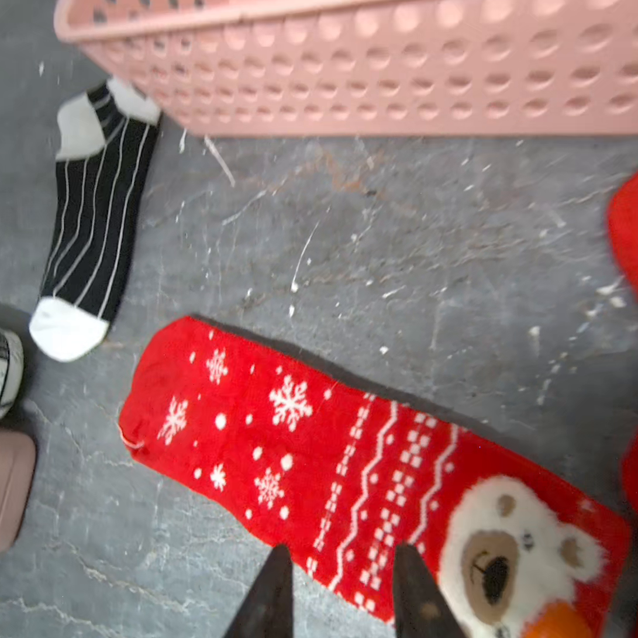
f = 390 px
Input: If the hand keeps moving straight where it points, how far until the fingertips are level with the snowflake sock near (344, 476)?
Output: 64 millimeters
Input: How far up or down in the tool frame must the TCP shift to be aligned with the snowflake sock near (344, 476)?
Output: down 38 millimeters
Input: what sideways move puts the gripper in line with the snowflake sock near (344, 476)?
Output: left 3 millimeters
